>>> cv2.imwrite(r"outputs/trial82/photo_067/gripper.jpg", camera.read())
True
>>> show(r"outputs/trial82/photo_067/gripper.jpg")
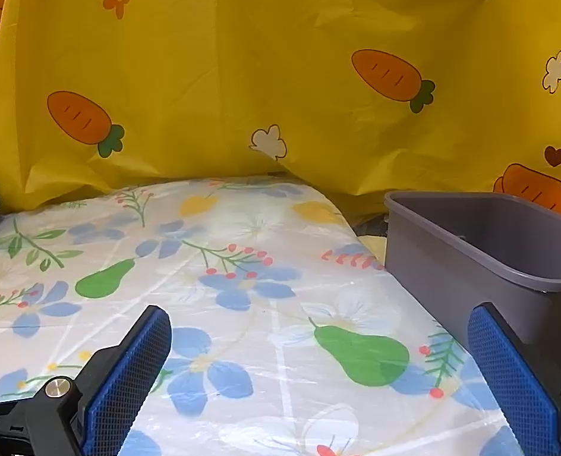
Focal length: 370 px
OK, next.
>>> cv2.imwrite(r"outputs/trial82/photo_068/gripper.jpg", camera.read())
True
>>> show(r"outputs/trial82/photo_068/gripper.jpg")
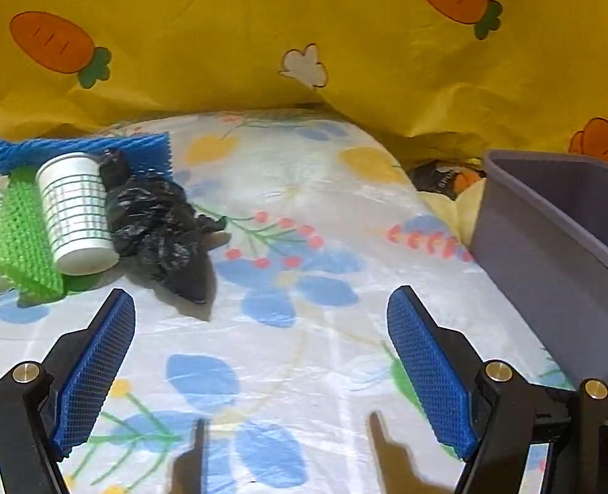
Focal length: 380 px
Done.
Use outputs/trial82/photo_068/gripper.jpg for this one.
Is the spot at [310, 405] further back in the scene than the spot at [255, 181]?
nope

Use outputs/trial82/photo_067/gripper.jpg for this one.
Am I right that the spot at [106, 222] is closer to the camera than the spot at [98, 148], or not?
yep

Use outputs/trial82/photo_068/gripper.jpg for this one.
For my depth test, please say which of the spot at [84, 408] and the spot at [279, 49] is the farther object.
the spot at [279, 49]

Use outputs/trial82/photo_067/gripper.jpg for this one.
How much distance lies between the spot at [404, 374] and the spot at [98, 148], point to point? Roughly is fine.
roughly 61 cm

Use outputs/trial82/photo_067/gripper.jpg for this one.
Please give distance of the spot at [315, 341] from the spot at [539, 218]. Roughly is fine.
roughly 34 cm

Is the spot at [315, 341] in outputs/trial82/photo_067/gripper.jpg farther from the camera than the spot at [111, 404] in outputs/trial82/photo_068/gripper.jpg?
yep

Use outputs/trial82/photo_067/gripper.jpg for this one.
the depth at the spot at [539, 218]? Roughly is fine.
roughly 39 cm

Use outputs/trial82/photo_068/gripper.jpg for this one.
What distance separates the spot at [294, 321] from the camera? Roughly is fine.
roughly 24 cm

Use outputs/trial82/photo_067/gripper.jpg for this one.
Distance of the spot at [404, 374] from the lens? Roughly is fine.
roughly 25 cm

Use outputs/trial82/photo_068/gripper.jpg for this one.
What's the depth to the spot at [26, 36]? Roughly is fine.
roughly 36 cm

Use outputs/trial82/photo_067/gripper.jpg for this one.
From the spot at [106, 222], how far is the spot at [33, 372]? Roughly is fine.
roughly 31 cm

